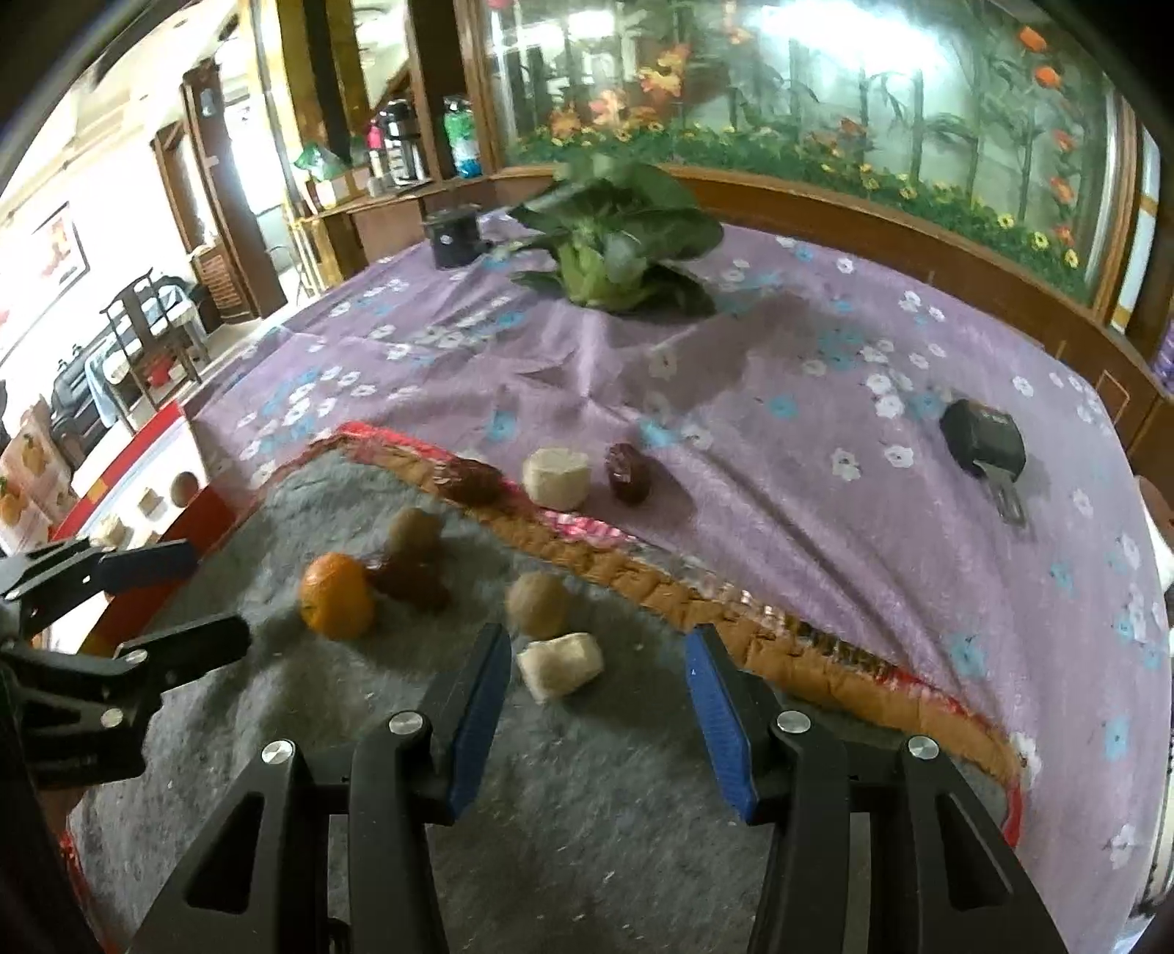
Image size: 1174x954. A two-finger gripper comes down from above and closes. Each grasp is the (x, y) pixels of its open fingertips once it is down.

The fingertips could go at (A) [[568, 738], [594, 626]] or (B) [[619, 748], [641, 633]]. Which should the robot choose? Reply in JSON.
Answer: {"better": "A", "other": "slips"}

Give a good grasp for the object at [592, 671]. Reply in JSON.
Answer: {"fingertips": [[553, 628], [576, 735]]}

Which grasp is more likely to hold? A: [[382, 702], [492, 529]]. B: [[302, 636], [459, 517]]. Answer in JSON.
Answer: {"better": "B", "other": "misses"}

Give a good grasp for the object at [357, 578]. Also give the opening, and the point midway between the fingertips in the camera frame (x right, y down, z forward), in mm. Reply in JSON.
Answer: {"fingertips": [[353, 547], [404, 643]], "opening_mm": 58, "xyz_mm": [-84, 27, 160]}

